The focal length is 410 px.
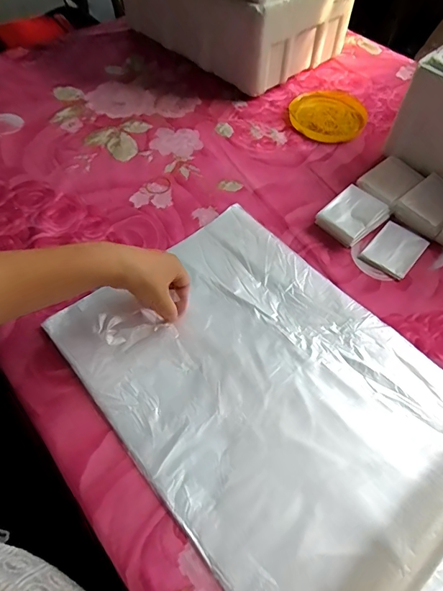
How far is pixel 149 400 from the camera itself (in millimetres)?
439

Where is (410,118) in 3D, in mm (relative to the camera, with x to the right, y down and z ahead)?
(270, -253, 590)

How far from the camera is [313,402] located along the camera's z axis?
0.433m

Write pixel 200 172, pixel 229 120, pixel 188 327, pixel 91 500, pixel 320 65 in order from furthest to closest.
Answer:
pixel 320 65 > pixel 229 120 > pixel 200 172 > pixel 188 327 > pixel 91 500

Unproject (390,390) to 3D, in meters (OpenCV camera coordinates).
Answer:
(0.184, 0.103, 0.448)

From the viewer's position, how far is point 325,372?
1.496 feet

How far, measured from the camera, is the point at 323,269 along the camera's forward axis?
0.544 meters

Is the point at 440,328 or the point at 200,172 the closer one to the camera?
the point at 440,328

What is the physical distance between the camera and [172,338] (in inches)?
18.66

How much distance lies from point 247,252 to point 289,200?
0.122 meters

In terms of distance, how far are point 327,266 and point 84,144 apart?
0.448 meters

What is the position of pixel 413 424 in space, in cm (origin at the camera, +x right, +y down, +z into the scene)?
(19.5, 13.2, 42.1)

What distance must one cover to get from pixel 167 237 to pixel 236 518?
1.158 ft

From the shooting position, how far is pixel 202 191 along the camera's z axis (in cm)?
62.0

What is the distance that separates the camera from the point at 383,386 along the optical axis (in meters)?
0.449

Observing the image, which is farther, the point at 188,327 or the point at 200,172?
the point at 200,172

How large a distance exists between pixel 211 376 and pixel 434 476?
23.2 centimetres

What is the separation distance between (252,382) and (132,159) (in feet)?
1.362

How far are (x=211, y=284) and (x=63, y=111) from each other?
46.2 centimetres

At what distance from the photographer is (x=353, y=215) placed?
0.568 m

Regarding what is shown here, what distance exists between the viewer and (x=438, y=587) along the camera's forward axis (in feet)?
1.142

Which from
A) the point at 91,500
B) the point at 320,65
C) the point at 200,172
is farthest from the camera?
the point at 320,65

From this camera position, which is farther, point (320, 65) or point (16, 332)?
point (320, 65)
